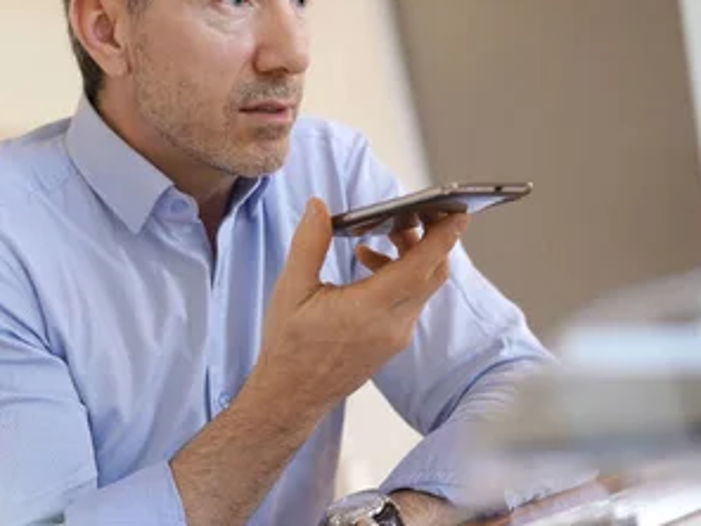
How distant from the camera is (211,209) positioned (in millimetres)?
1655

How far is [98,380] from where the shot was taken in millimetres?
1456

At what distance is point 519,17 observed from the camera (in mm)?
2875

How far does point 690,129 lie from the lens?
2.66 meters

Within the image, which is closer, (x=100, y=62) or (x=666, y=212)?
(x=100, y=62)

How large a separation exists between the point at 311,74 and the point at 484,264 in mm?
605

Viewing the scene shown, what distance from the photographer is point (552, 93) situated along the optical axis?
9.36ft

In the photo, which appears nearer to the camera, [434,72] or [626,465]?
[626,465]

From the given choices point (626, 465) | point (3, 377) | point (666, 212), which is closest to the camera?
point (626, 465)

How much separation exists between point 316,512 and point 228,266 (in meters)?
0.26

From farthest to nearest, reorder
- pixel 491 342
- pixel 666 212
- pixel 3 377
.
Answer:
pixel 666 212 > pixel 491 342 > pixel 3 377

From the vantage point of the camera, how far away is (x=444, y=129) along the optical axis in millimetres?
2984

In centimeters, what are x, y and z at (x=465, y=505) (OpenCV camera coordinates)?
(10, 20, 136)

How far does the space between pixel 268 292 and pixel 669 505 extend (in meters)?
0.72

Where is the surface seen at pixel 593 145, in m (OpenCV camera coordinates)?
(0.42, -0.20, 2.81)

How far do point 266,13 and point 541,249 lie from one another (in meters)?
1.31

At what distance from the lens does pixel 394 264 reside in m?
1.32

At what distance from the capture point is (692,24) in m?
2.58

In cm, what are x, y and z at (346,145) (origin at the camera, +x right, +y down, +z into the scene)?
(0, -13, 180)

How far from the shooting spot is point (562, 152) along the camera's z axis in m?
2.84

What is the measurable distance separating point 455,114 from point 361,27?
288mm

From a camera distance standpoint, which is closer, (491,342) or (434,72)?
(491,342)

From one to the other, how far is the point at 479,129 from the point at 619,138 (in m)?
0.29
